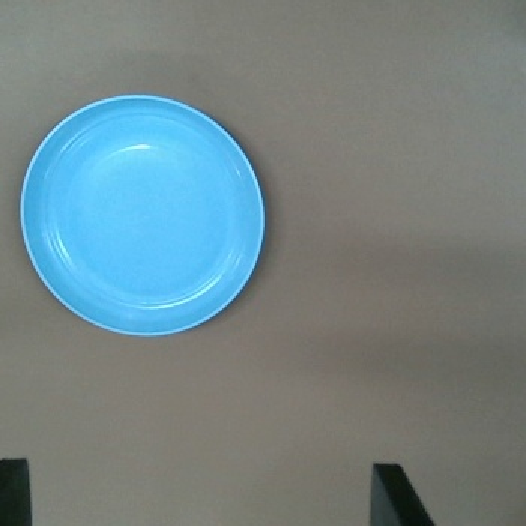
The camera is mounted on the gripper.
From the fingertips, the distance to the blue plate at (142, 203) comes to 352 mm.
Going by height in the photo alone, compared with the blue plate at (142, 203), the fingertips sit lower.
